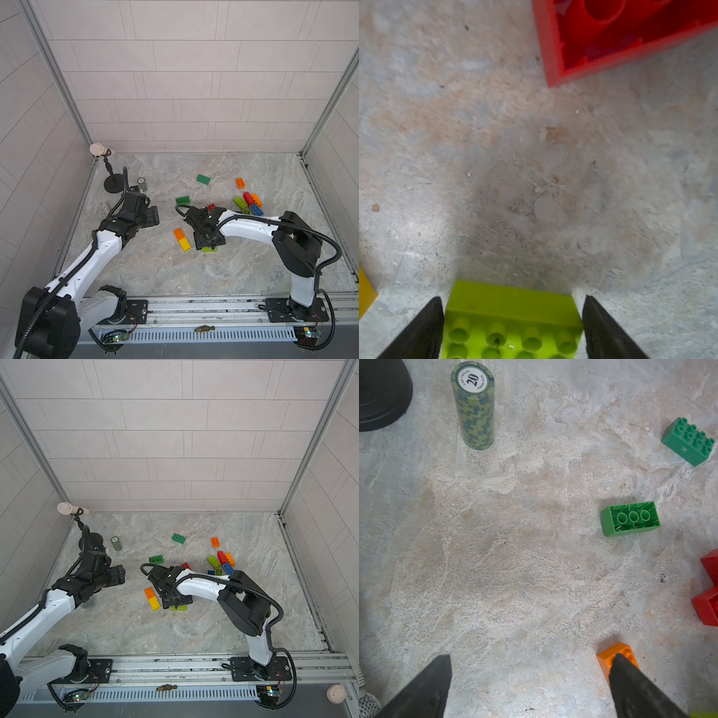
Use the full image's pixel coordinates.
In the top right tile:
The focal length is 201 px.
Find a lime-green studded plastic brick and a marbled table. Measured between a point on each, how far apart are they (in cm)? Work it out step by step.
Lime-green studded plastic brick: pixel (512, 322), depth ≈ 8.8 cm
Marbled table: pixel (543, 156), depth ≈ 9.0 cm
Offset in the image plane ≈ 6.9 cm
Depth offset = 9.0 − 8.8 = 0.2 cm
Straight-line distance = √(offset in the image plane² + depth offset²) = √(6.9² + 0.2²) = 6.9 cm
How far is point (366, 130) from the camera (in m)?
0.086
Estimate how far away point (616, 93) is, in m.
0.084
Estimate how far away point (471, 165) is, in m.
0.091
